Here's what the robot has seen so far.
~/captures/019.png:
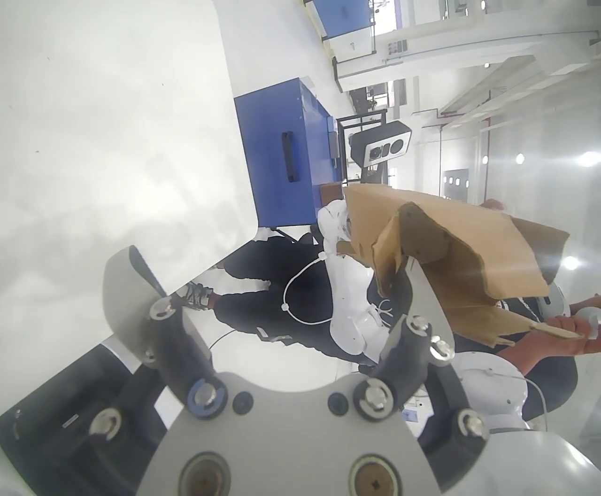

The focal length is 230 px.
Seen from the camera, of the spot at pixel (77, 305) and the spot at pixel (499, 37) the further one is the spot at pixel (499, 37).
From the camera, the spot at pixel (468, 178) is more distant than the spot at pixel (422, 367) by 20 ft.
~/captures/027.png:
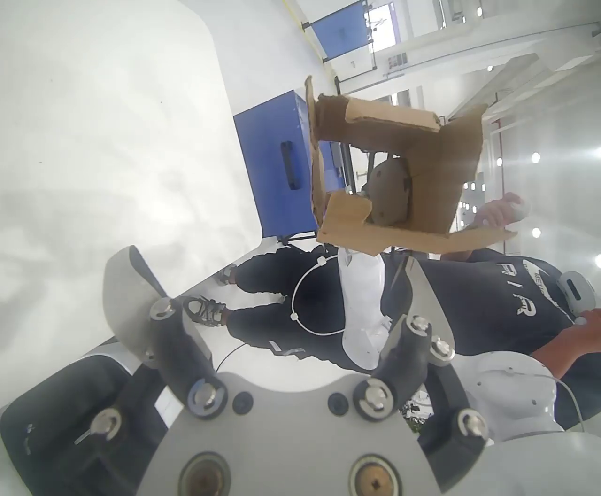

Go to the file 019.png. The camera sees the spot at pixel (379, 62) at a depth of 15 ft.
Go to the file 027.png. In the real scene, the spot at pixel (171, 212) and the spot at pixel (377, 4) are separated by 22 ft, point to point.
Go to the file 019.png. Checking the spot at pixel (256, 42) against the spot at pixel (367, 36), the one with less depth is the spot at pixel (256, 42).
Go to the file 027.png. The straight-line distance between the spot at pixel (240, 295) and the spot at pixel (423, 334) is 5 ft.
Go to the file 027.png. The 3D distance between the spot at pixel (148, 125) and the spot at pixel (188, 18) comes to 1 ft.
